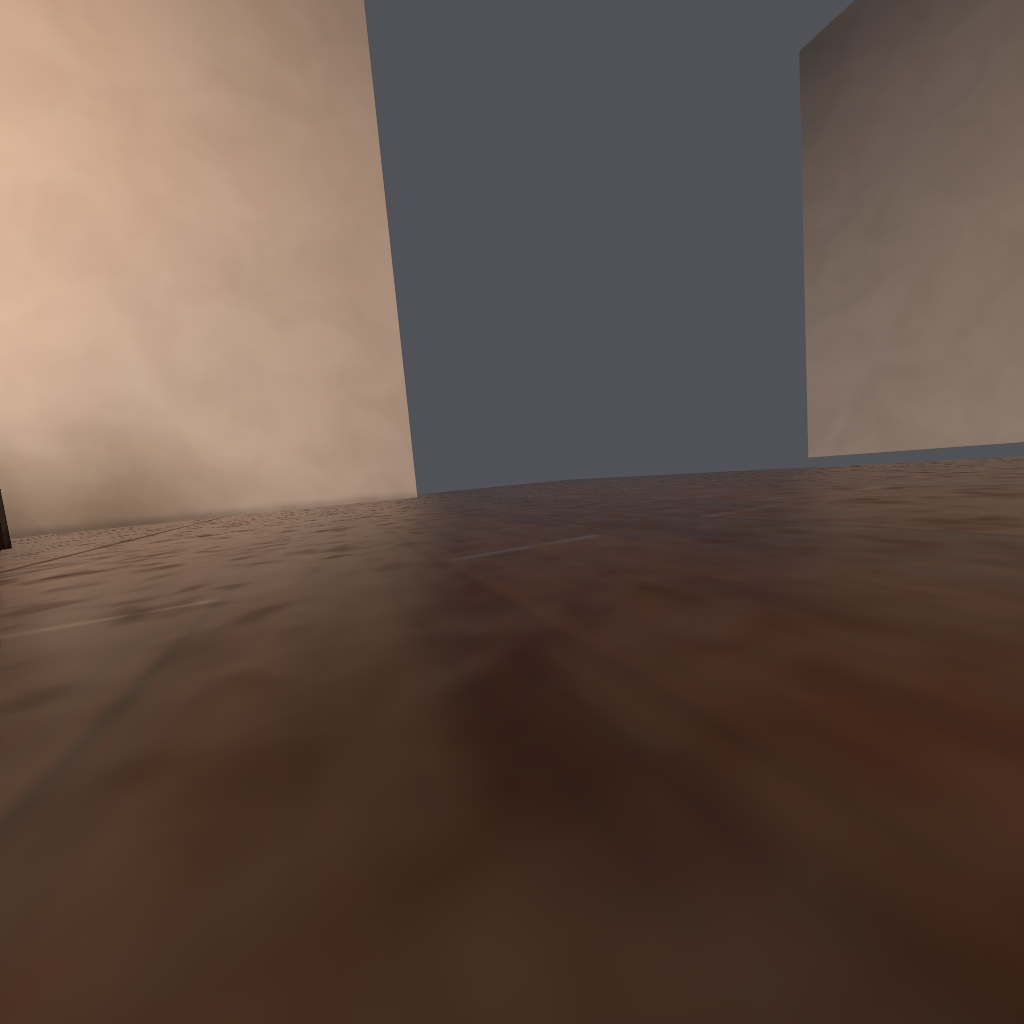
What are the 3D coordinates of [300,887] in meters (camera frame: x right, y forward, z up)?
(-0.037, 0.071, -0.065)

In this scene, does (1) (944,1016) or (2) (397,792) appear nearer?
(1) (944,1016)

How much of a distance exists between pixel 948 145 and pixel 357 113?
377.8cm

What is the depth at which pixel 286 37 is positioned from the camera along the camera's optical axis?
1798mm

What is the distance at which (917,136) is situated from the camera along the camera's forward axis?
9.337 feet

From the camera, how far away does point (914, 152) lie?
286.9 cm

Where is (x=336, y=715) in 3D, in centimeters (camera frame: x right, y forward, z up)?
(-5.3, 12.4, -6.2)

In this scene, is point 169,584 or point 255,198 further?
point 255,198

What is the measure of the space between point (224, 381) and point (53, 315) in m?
0.558

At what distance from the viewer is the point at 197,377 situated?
1717mm

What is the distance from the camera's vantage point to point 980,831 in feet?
0.230

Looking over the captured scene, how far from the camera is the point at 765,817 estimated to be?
0.076 metres

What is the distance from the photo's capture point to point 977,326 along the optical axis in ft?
8.846

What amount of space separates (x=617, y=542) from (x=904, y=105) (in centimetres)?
469.9

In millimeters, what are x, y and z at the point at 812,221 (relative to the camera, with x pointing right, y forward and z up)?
(2567, 3474, 2482)

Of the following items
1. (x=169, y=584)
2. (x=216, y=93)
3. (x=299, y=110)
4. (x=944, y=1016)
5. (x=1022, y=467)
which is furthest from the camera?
(x=299, y=110)

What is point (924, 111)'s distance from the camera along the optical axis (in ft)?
9.191

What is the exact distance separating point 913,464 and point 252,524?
6.084 feet

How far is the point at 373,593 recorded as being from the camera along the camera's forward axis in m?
0.263

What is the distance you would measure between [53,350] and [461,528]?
201.0 centimetres

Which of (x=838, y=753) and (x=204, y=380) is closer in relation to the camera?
(x=838, y=753)

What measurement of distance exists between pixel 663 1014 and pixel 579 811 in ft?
0.103

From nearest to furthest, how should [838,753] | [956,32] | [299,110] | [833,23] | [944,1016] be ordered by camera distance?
[944,1016] < [838,753] < [299,110] < [956,32] < [833,23]
